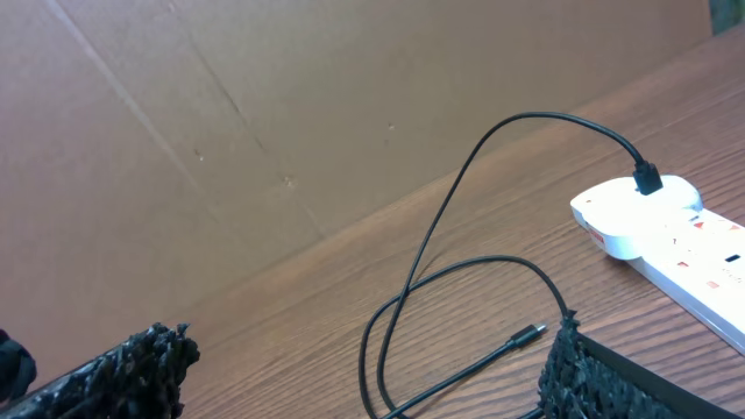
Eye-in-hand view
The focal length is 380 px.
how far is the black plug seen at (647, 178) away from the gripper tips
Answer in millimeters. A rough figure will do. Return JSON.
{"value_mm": 271}
